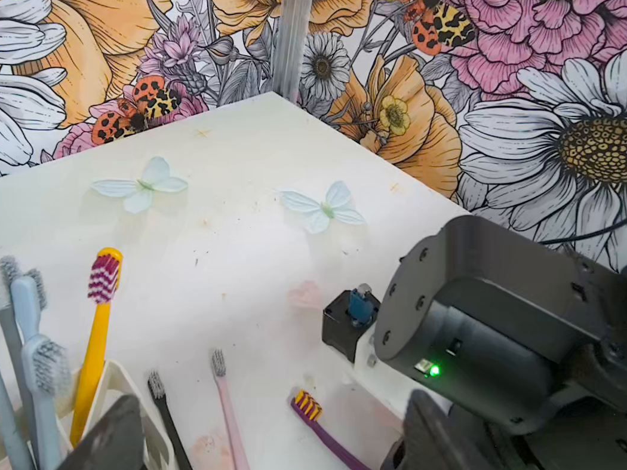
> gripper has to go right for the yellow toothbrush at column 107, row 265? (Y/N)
N
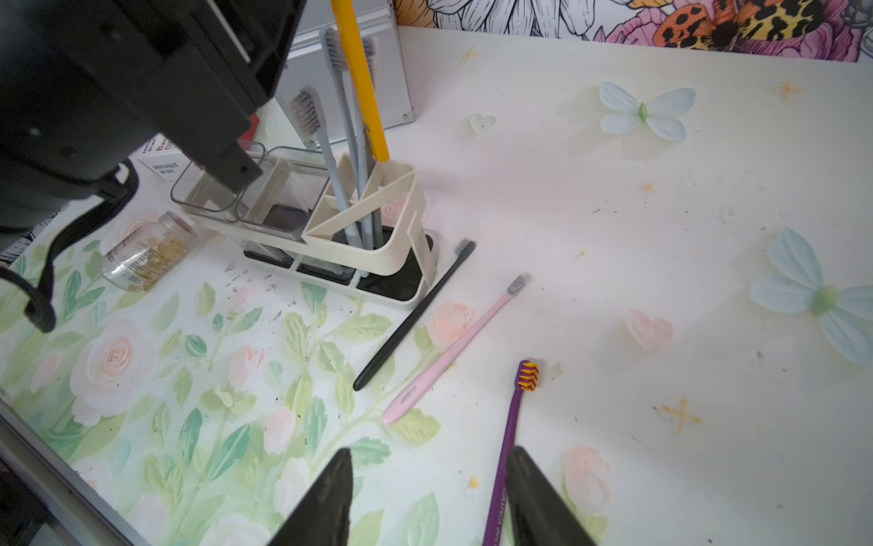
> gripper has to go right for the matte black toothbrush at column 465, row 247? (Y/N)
Y
